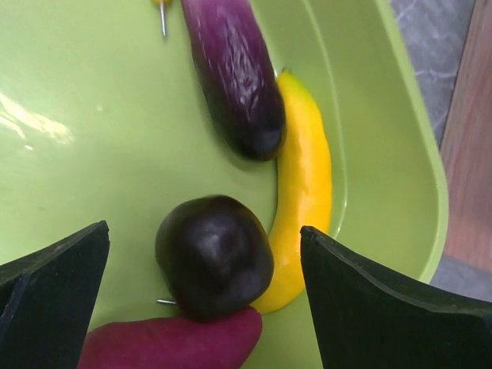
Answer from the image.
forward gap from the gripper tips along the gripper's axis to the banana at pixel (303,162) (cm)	7.0
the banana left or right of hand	right
